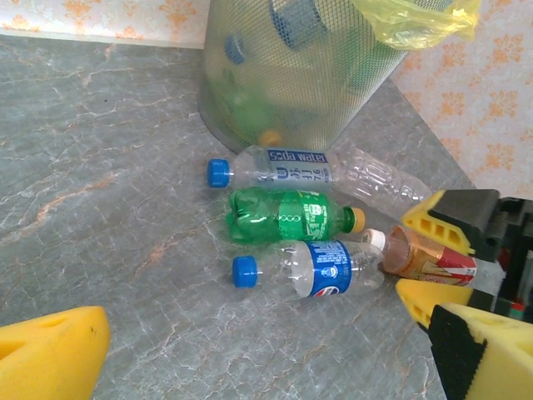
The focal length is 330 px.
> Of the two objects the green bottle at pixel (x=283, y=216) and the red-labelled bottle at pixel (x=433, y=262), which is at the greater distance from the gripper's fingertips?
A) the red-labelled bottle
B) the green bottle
A
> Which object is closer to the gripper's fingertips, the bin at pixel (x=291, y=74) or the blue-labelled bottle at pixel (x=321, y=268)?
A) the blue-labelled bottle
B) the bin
A
